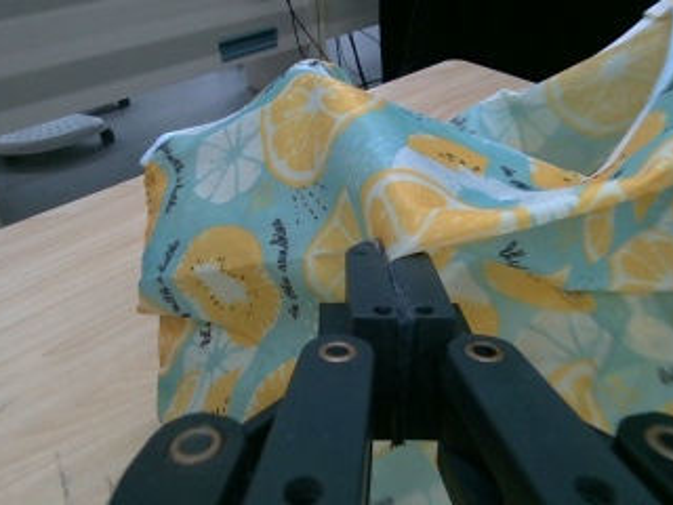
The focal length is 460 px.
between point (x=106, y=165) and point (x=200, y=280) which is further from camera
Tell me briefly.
That's point (x=106, y=165).
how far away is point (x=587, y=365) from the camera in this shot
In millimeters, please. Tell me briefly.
Its depth is about 146 mm.
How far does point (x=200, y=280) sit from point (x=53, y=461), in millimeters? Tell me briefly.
~182 mm
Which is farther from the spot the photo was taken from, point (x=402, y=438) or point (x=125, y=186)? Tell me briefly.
Looks like point (x=125, y=186).
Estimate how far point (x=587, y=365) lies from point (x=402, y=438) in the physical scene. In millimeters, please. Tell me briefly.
roughly 92 mm
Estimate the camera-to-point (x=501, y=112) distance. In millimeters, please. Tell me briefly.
It's about 193 mm away.
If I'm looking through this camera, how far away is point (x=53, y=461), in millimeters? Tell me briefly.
It's about 258 mm away.
